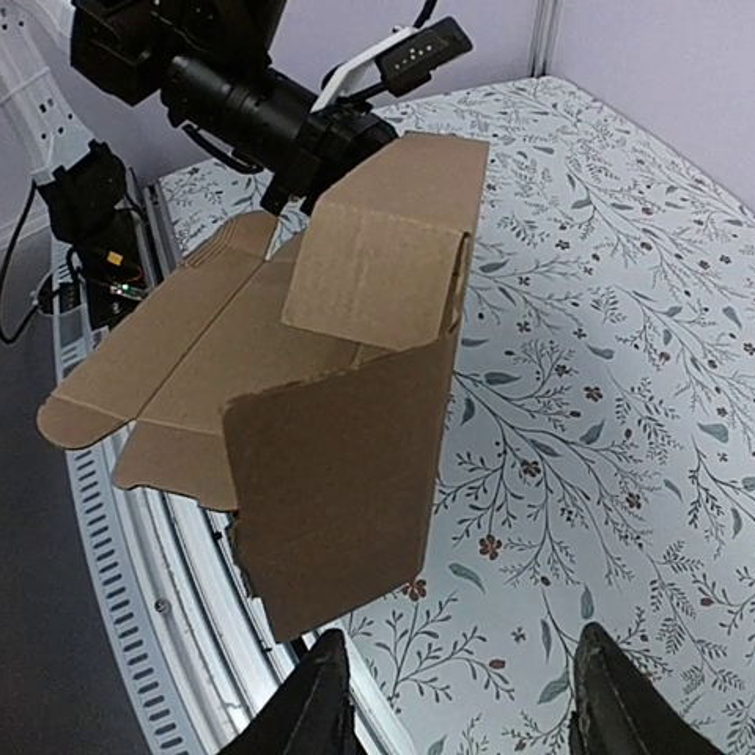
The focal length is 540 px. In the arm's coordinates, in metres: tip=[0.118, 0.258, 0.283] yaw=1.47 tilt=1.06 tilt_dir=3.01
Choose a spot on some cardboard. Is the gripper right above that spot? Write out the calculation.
Cardboard: pixel (265, 357)
Spot straight below the gripper: (437, 696)
Offset right in the picture ≈ -0.089 m
Offset up in the picture ≈ 0.148 m
Picture right, in the arm's axes = (cos(yaw), sin(yaw)) = (cos(1.47), sin(1.47)) = (0.101, 0.995)
Picture up, in the arm's axes = (-sin(yaw), cos(yaw)) = (-0.995, 0.101)
Move = offset right · picture right + offset up · picture up = -0.089 · (0.101, 0.995) + 0.148 · (-0.995, 0.101) = (-0.156, -0.074) m
Target = tip + move = (0.118, 0.258) + (-0.156, -0.074) = (-0.038, 0.184) m
Length of the move = √((-0.156)² + (-0.074)²) = 0.173 m
Lined up (within 0.02 m)? 0.173 ≥ 0.02, so no
